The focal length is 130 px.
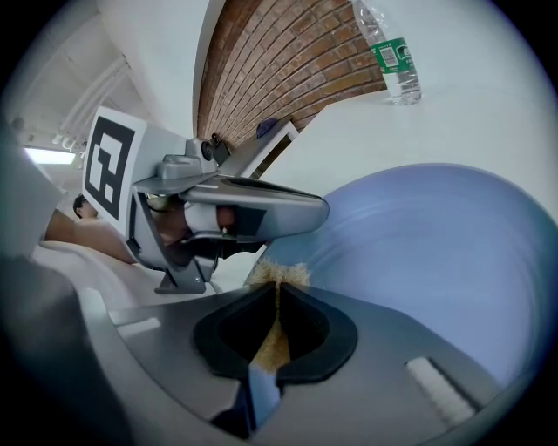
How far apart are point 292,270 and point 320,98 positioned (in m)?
0.755

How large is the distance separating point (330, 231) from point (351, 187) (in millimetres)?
41

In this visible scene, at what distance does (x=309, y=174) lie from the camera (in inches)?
8.17

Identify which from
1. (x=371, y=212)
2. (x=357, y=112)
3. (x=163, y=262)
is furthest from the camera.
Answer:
(x=357, y=112)

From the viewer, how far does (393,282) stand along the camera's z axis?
0.073 meters

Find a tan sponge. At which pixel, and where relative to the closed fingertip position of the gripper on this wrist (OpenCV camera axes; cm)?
(279,276), offset (0.8, -0.4, -0.5)

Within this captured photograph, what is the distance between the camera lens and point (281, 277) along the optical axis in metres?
0.101

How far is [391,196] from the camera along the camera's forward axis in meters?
0.084

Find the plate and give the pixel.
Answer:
(436, 253)

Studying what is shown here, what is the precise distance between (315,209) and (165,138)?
142 mm

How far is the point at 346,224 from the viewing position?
10.7 cm

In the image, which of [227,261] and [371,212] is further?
[227,261]

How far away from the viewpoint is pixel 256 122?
938 millimetres

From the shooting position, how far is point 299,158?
258mm

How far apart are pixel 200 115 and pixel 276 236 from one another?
2058 mm

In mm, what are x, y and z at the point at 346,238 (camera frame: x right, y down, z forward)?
(59, 19, 106)

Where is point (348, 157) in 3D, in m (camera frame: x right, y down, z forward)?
(0.102, -0.087, 0.171)

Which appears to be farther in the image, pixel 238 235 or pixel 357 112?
pixel 357 112

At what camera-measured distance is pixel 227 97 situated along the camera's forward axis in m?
0.815
